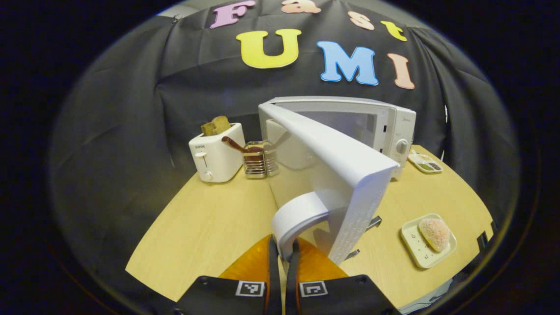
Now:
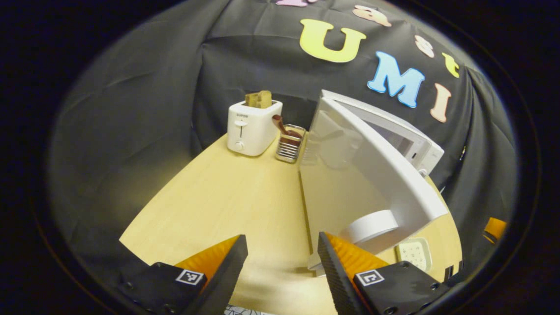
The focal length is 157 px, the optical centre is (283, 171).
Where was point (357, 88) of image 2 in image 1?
[314, 84]
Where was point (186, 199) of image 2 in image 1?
[170, 233]
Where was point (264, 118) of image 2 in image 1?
[219, 143]
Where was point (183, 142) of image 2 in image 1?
[171, 183]
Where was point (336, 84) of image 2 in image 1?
[291, 87]
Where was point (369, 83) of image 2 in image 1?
[323, 75]
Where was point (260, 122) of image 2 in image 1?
[217, 148]
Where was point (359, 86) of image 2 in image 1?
[315, 82]
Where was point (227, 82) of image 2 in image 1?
[191, 117]
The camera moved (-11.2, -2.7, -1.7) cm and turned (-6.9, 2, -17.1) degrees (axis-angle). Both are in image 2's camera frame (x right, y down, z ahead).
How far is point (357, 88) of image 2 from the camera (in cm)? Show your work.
In image 1: (314, 84)
Lens distortion: too large to triangulate
Estimated depth ≈ 70.5 cm
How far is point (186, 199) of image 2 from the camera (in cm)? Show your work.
In image 1: (170, 233)
Lens distortion: too large to triangulate
Estimated depth ≈ 33.5 cm
